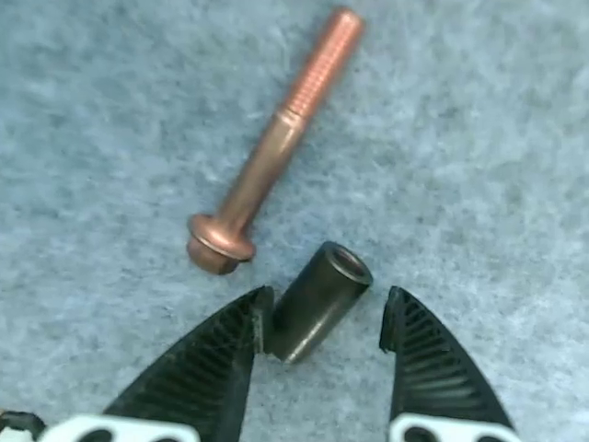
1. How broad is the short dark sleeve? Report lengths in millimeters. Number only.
17
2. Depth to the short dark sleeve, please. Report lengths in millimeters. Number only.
112
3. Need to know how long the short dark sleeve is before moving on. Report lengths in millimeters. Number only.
37
